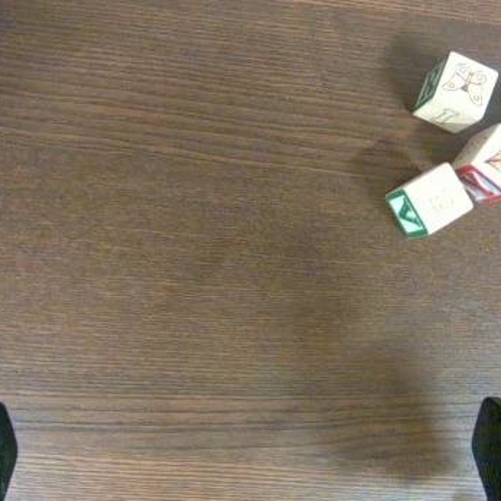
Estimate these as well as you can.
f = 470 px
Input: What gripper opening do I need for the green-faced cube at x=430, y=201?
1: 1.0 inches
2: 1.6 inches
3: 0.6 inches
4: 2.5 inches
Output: 2
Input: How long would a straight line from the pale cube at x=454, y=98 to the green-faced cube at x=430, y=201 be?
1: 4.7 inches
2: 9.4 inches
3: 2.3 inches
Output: 3
